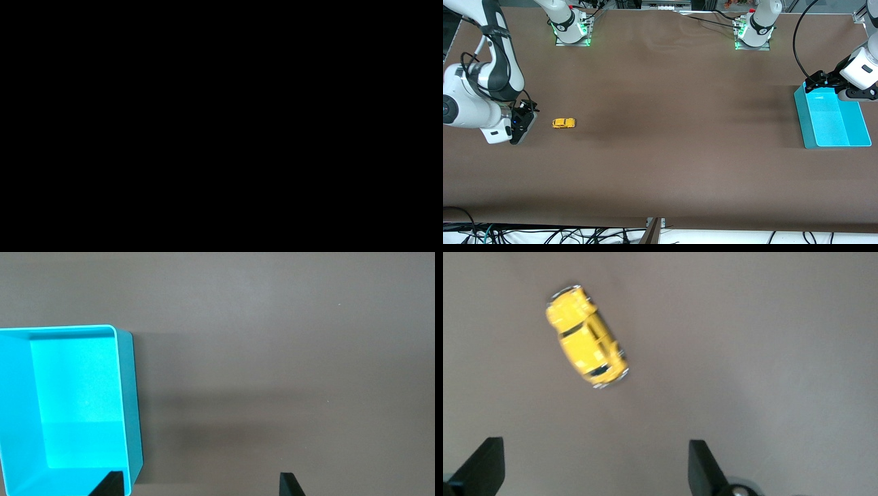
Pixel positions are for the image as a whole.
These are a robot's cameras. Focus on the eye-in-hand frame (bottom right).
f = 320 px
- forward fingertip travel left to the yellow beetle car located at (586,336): 14.8 centimeters
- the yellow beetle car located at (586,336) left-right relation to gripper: left
